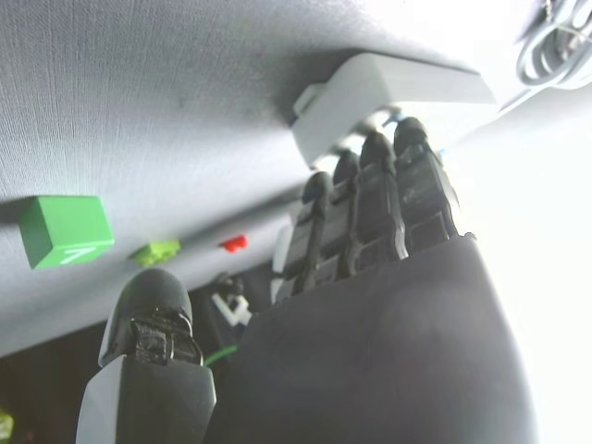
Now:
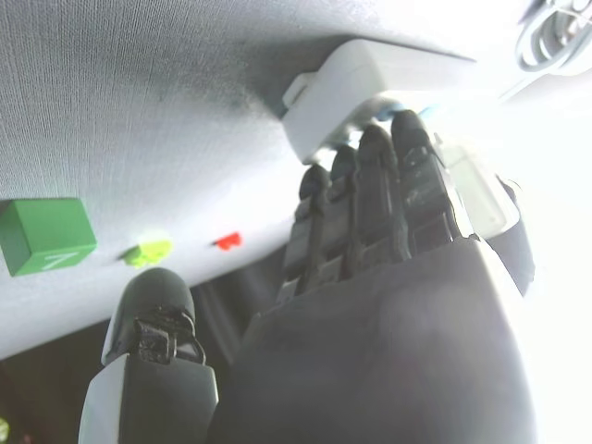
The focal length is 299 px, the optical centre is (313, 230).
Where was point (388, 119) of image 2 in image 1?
[392, 127]
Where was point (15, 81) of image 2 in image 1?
[51, 86]
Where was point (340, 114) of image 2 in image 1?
[347, 122]
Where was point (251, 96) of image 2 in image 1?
[263, 104]
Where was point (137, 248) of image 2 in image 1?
[147, 247]
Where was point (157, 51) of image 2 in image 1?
[181, 61]
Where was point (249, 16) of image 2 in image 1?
[265, 31]
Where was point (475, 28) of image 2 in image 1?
[479, 43]
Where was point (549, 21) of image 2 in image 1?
[550, 37]
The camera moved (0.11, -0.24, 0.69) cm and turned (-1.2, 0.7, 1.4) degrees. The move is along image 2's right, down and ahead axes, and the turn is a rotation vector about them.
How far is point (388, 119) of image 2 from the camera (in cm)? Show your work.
In image 1: (392, 127)
Lens distortion: small
With the camera's turn undone = (392, 127) rotated by (1.2, -0.7, -1.4) degrees = (386, 118)
Parallax in x = 386 - 388 = -2 px, too small to triangulate
Depth by eye ≈ 15.1 cm
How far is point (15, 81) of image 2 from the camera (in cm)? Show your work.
In image 1: (51, 86)
Lens distortion: too large to triangulate
Depth by eye ≈ 8.4 cm
